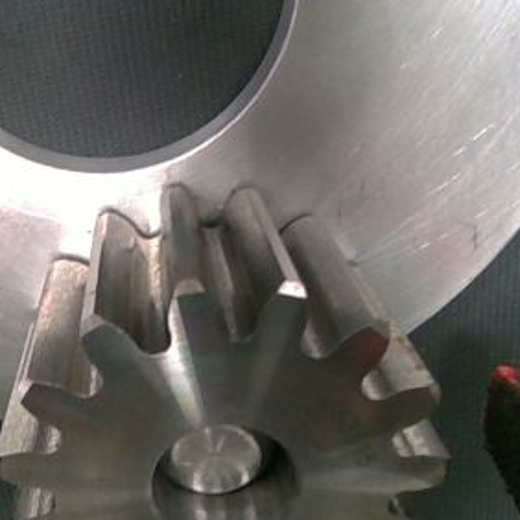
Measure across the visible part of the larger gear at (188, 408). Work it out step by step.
Actual size ~ 4.8 cm
Opposite edges: (25, 357), (431, 484)
Size in the image = sqrt((431 - 25)**2 + (484 - 357)**2) = 425 px
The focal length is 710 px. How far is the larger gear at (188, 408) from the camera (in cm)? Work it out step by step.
Distance = focal length * actual size / size in the image = 710 * 4.8 / 425 = 8.0 cm
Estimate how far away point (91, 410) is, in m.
0.076
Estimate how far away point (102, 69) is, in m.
0.097
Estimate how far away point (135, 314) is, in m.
0.079
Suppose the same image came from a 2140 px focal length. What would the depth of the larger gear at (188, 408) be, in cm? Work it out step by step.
Distance = focal length * actual size / size in the image = 2140 * 4.8 / 425 = 24.2 cm
